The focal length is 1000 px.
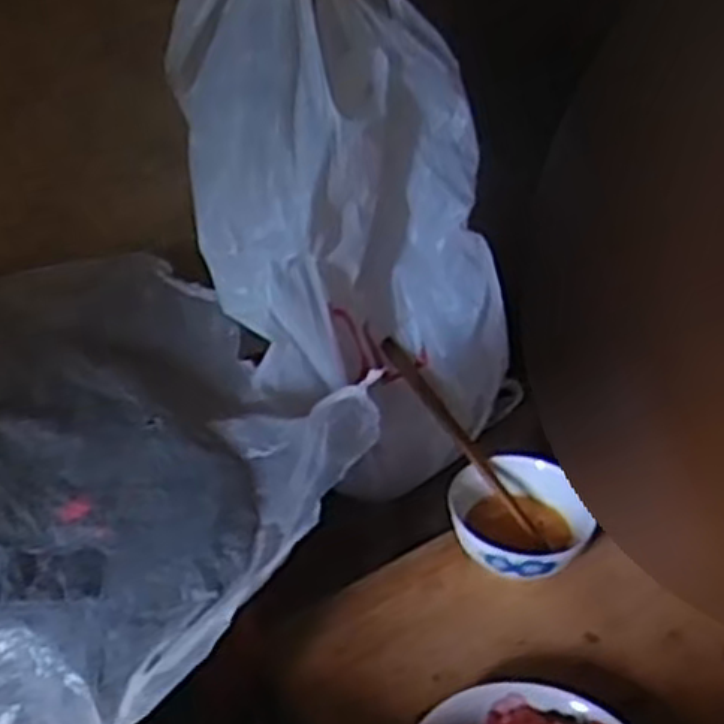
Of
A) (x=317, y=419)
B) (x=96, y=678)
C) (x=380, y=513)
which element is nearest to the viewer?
(x=96, y=678)

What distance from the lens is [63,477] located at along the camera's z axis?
70.6 centimetres

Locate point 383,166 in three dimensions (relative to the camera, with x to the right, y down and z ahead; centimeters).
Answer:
(2.0, -18.3, 93.6)

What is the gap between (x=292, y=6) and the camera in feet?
2.661

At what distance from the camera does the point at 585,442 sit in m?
1.190

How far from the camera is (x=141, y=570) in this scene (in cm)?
64.3

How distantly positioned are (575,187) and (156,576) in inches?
28.60

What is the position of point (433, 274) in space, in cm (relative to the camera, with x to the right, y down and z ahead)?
(7.1, -8.8, 100.3)

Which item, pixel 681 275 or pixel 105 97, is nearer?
pixel 105 97

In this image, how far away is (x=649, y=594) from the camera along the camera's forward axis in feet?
2.974

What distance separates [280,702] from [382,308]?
407mm

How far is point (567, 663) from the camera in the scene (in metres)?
0.862

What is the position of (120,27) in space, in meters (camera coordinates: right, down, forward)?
(-0.210, -0.291, 0.854)

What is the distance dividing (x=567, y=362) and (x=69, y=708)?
0.773 meters

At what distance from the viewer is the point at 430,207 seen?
0.982m

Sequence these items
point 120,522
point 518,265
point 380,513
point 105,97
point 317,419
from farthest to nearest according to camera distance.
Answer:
point 518,265, point 380,513, point 105,97, point 317,419, point 120,522

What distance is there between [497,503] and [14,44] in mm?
584

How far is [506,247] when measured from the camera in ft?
4.236

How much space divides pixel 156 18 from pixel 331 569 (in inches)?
20.39

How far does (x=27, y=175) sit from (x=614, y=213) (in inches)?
24.09

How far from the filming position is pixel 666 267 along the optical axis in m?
1.013

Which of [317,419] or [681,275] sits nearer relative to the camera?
[317,419]

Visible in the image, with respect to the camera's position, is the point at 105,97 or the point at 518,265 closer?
the point at 105,97
